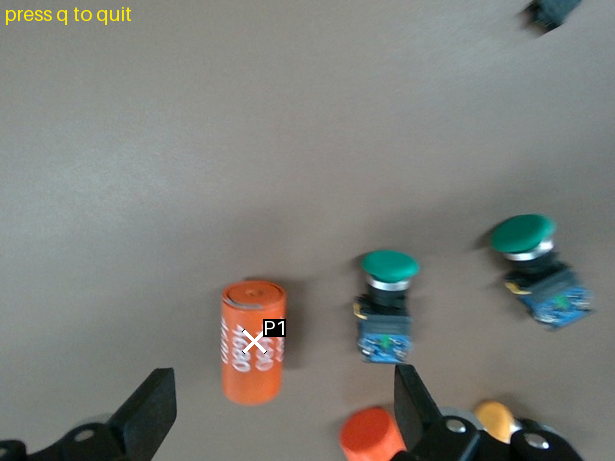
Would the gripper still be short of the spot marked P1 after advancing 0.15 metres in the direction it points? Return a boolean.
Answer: False
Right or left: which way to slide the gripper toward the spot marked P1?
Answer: Left
